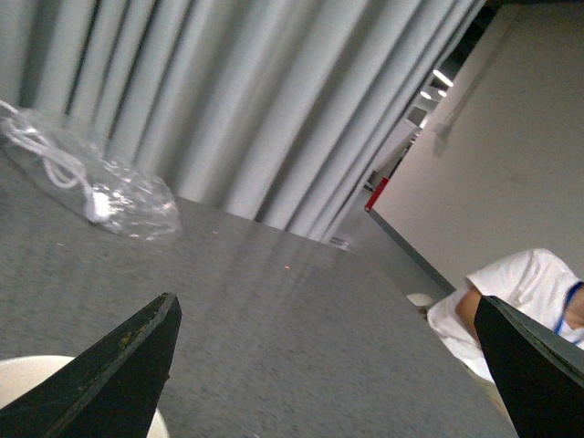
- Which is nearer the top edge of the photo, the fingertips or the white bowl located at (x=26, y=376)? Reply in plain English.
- The fingertips are closer to the top edge than the white bowl located at (x=26, y=376).
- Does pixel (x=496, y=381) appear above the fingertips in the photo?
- No.
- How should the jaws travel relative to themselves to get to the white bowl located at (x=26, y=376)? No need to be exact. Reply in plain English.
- Seen from the gripper's frame, the fingertips reach the white bowl located at (x=26, y=376) by moving 0.15 meters left, 0.10 meters down and 0.05 meters forward.
